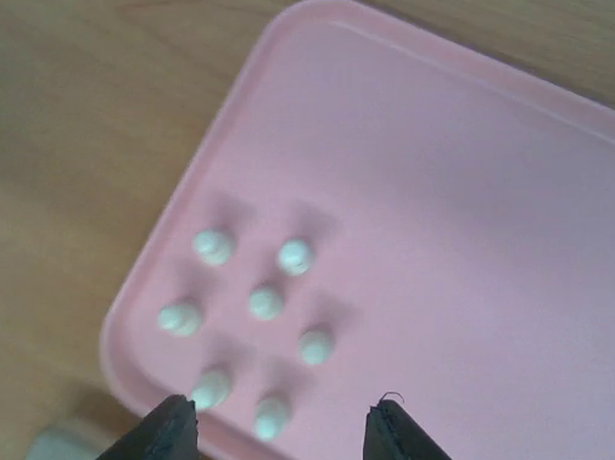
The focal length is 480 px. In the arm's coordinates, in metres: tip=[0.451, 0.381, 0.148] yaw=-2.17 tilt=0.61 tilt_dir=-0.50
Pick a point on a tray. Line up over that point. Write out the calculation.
Tray: at (474, 208)
Going straight down, the gripper lands at: (306, 373)
Offset right in the image ~ 0.079 m
Offset up in the image ~ 0.077 m
Image right, in the arm's axes = (cos(yaw), sin(yaw)) = (cos(-2.17), sin(-2.17)) = (-0.564, -0.826)
Image up, in the arm's axes = (-sin(yaw), cos(yaw)) = (0.826, -0.564)
Move = offset right * image right + offset up * image up = 0.079 * (-0.564, -0.826) + 0.077 * (0.826, -0.564) = (0.019, -0.109) m
Target = tip + move = (0.451, 0.381) + (0.019, -0.109) = (0.470, 0.272) m
Length of the move = sqrt(0.019**2 + (-0.109)**2) = 0.111 m
Lined up before the move (within 0.02 m)? 0.111 >= 0.02, so no
